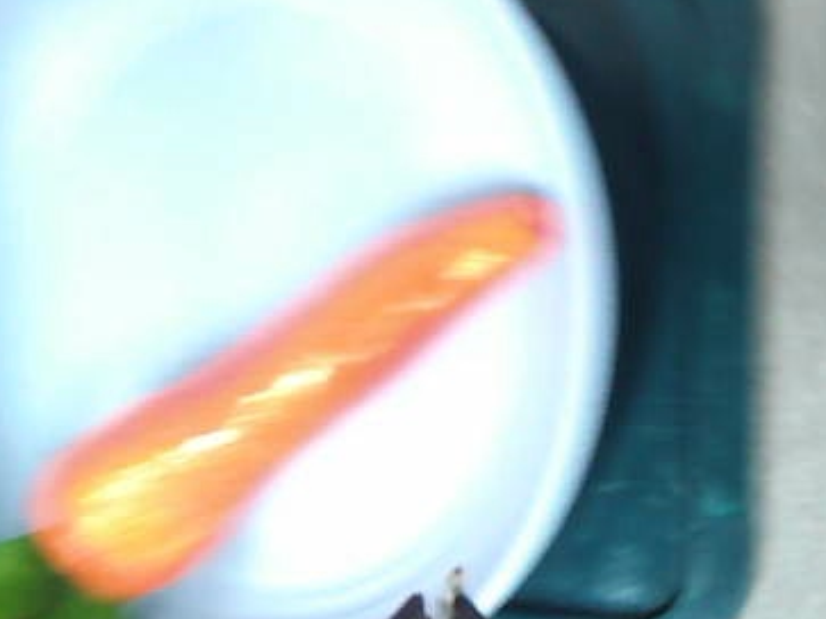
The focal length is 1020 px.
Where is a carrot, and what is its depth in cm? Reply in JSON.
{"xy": [149, 492], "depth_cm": 23.4}
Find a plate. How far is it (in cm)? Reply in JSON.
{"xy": [183, 89], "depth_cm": 25.7}
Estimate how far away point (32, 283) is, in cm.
28.3
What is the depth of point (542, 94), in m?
0.208
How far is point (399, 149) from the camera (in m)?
0.236
